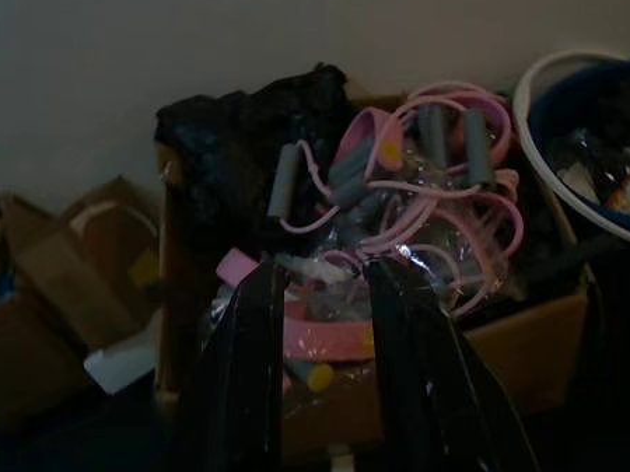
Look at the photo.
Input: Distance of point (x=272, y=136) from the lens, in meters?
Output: 0.786
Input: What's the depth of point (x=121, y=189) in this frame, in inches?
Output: 39.3
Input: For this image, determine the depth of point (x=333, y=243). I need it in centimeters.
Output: 72.7
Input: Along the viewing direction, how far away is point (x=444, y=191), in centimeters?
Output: 68.8
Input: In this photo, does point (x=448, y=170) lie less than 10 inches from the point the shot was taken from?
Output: no
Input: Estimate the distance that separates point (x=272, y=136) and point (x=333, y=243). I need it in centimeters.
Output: 17.7
